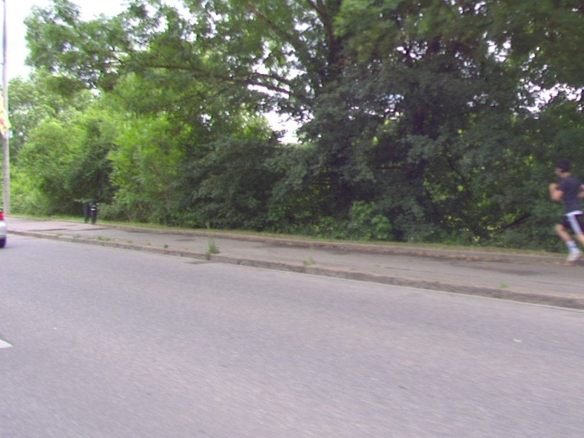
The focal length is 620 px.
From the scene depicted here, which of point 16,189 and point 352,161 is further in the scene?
point 16,189

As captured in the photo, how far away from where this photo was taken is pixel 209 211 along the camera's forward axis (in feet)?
67.0

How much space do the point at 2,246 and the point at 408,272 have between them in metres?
13.3

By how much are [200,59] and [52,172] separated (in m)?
13.3

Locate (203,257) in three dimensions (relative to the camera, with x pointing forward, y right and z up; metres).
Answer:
(13.52, -1.77, -0.76)

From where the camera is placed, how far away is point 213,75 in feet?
60.8

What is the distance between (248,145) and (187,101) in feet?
14.4

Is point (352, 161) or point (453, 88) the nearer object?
point (453, 88)

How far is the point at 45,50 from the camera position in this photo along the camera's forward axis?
17440mm

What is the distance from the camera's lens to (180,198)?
23.4 metres

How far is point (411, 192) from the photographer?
51.2 ft

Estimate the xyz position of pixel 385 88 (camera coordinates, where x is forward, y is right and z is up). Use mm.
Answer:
(14700, 2256, 3047)

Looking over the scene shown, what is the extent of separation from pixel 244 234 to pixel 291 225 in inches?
56.8

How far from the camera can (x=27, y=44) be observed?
673 inches

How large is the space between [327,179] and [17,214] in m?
7.84

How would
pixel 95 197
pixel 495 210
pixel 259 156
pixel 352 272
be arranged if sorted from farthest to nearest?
pixel 95 197, pixel 495 210, pixel 259 156, pixel 352 272

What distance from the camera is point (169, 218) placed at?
955 inches

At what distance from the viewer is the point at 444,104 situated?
1543 centimetres

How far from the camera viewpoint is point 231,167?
19.7 m

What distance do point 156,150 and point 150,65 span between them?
403 cm

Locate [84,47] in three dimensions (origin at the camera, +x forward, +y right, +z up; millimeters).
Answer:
(16948, -5226, 4310)

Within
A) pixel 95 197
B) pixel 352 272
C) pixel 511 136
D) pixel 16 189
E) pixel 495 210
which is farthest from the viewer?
pixel 16 189

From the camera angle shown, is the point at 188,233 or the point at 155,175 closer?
the point at 188,233
